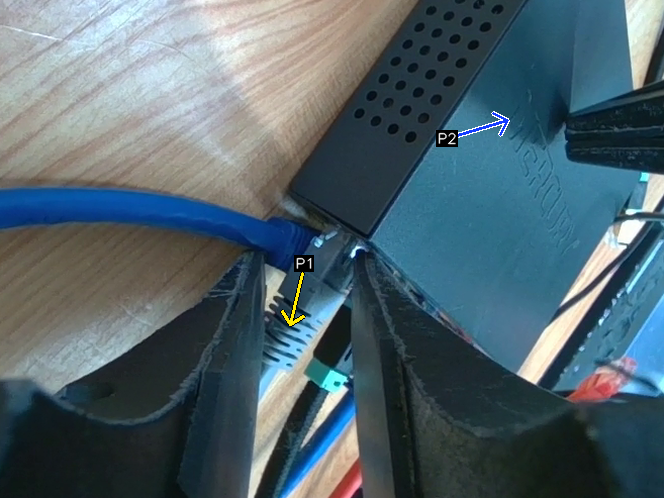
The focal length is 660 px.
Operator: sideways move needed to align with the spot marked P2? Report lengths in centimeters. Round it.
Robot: right by 5 centimeters
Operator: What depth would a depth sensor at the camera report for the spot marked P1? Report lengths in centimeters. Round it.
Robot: 15 centimeters
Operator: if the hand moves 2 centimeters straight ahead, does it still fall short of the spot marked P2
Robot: yep
